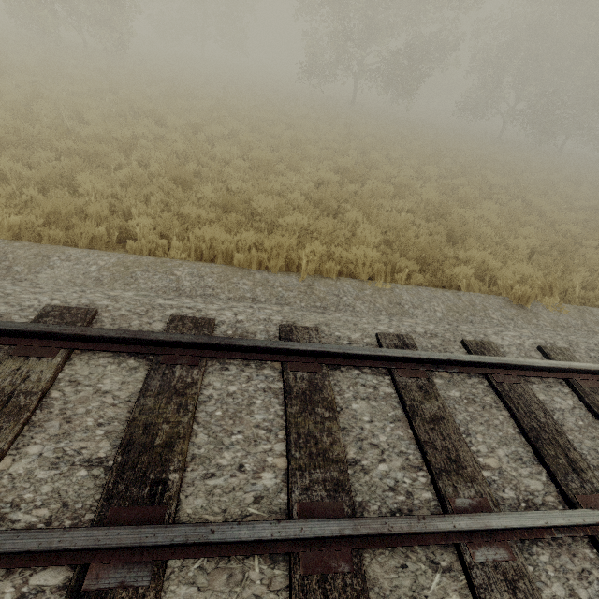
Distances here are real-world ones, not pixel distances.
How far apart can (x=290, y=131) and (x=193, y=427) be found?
14952 millimetres

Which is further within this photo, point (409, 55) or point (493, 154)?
point (409, 55)

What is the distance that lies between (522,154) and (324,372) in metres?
29.3

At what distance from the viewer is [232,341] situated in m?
2.96

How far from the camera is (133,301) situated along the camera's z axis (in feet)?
11.4

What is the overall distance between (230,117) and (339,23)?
48.7 ft

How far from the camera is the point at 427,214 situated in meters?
9.15

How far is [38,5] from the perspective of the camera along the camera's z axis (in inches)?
672

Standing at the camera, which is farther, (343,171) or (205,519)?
(343,171)

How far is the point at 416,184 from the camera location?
1084cm

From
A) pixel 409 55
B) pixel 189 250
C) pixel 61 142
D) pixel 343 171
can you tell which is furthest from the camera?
pixel 409 55

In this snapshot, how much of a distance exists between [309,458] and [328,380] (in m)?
0.81

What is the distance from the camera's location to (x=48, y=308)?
3.06 meters

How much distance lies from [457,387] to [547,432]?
90 centimetres

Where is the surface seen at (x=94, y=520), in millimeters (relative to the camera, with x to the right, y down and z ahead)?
(-1278, 1383, 1871)

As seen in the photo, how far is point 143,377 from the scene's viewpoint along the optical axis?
274 cm

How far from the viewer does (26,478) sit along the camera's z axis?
2.01 metres

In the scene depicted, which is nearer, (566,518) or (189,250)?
(566,518)

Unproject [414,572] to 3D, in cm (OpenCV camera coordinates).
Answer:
(78, 185, 203)

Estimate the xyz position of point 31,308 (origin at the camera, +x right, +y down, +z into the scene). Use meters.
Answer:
(-2.77, 0.09, 3.09)

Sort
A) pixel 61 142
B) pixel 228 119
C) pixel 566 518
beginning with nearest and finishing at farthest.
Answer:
1. pixel 566 518
2. pixel 61 142
3. pixel 228 119

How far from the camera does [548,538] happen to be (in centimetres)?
236
